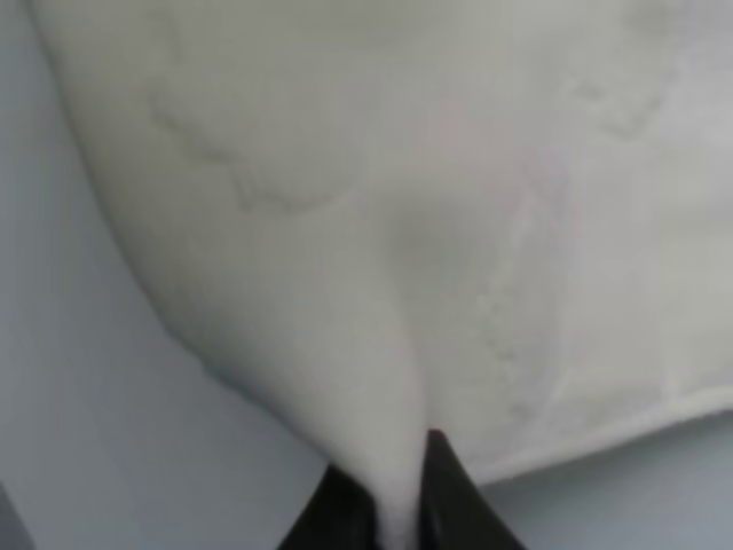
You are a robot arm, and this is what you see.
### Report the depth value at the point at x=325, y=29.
About 15.7 cm from the camera.

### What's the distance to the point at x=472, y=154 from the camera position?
15.8 cm, roughly.

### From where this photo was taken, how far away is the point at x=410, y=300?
16.6 cm, roughly.

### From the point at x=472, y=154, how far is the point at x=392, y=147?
I get 1.8 cm.

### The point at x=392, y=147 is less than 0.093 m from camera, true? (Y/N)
N

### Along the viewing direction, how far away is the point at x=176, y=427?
Approximately 18.2 cm.

